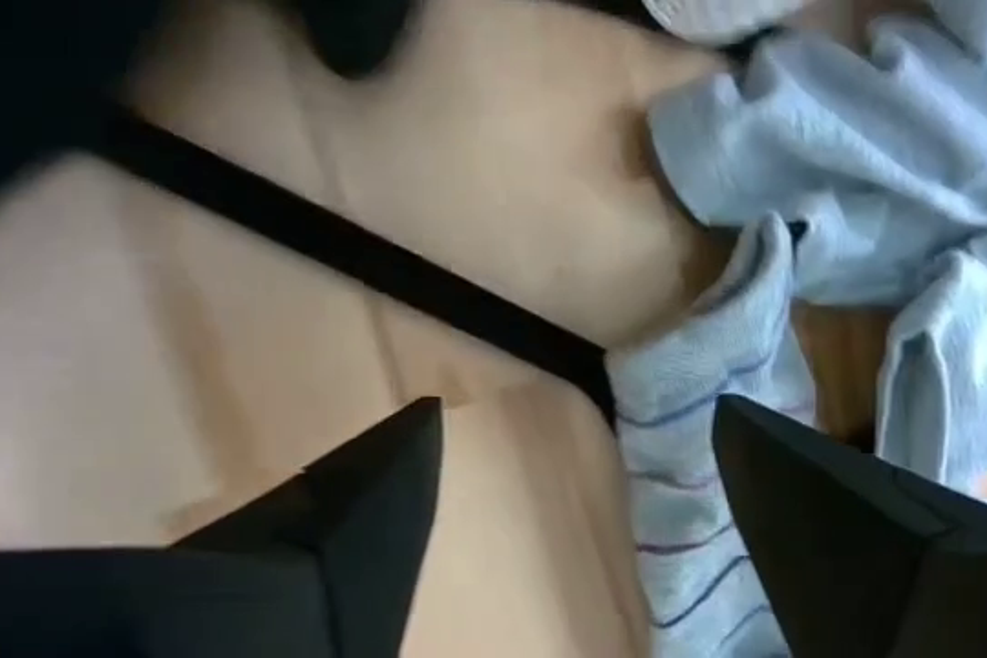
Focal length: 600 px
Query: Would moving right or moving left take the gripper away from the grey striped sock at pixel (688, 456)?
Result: left
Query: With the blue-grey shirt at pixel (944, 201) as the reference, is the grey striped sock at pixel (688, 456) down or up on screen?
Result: down
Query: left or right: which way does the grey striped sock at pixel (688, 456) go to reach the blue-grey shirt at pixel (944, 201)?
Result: right
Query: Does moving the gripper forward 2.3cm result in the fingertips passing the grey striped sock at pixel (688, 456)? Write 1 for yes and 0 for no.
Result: 0
